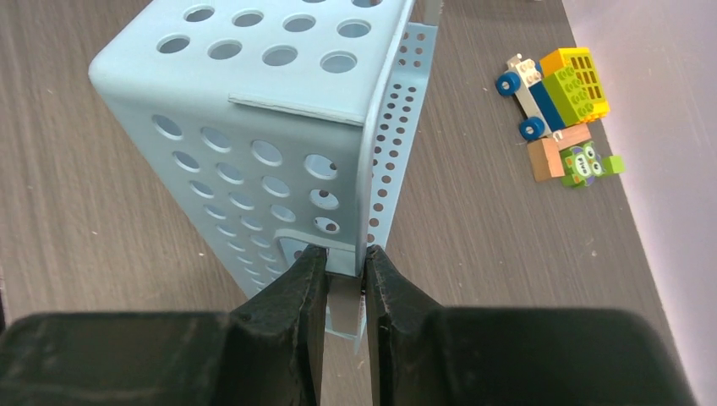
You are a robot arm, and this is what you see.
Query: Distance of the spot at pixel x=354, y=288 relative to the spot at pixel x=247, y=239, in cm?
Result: Best guess: 4.8 centimeters.
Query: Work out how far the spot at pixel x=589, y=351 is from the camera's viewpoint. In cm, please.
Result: 3.2 centimeters from the camera.
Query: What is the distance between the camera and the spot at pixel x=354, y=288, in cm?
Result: I'd say 13.9 centimeters.
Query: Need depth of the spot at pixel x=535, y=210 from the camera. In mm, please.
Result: 454 millimeters.
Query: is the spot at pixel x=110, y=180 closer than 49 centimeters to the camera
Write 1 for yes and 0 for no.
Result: 1
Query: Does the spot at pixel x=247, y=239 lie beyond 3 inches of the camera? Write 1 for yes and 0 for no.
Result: 1
